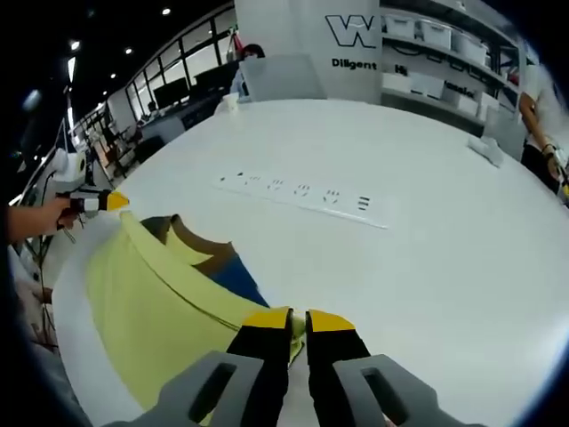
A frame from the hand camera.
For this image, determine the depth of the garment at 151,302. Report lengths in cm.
Depth: 15.4 centimetres.
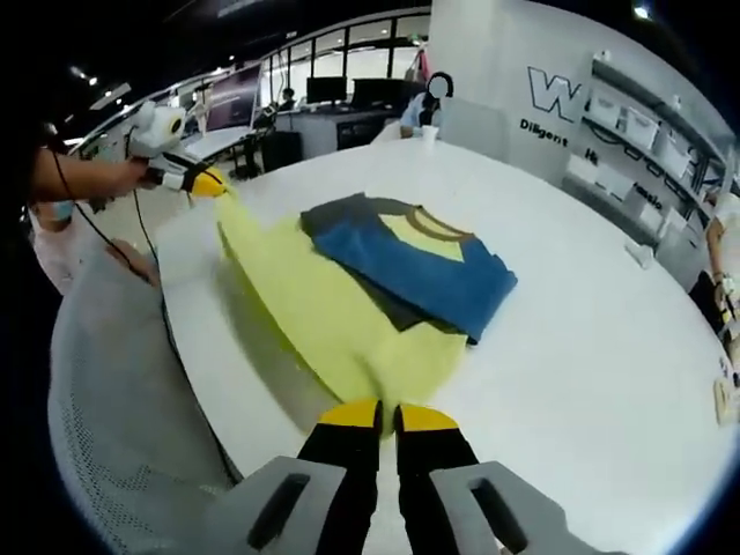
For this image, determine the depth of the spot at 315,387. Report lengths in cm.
Depth: 21.8 centimetres.
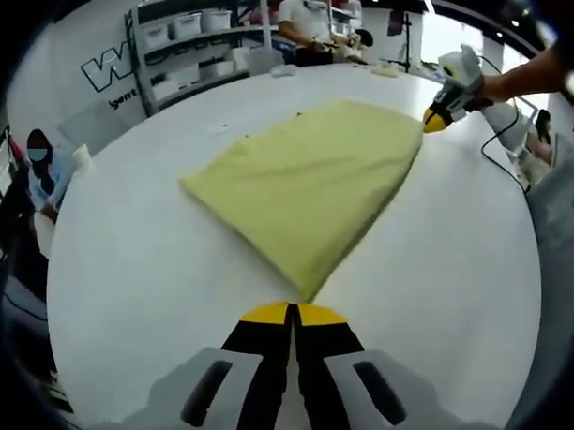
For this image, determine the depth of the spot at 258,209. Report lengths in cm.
Depth: 16.9 centimetres.
